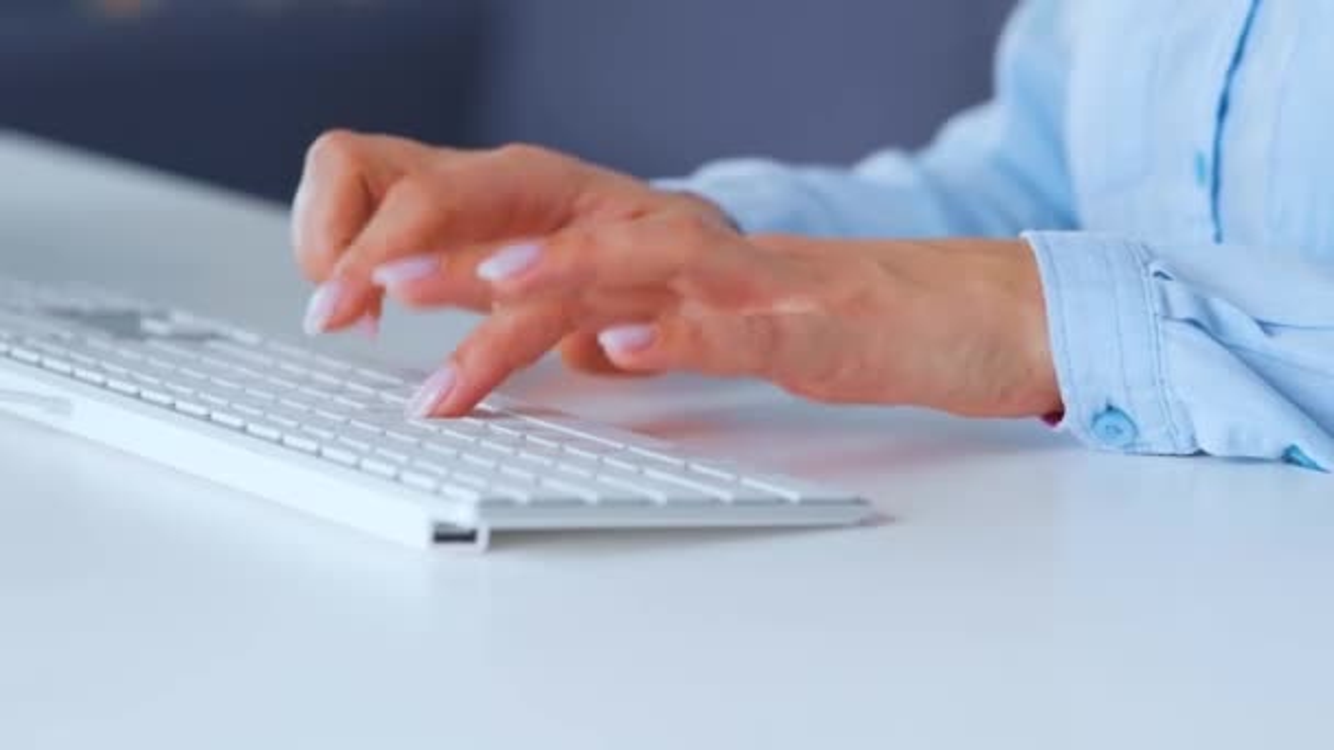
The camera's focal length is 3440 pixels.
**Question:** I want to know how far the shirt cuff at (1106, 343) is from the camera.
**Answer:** About 112.4 cm

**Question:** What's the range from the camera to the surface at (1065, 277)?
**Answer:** About 113.0 cm

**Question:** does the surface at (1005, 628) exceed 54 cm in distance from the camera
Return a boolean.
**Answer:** True

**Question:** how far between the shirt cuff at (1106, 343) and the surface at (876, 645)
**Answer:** About 22.8 cm

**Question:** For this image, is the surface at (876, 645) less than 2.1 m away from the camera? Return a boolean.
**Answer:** True

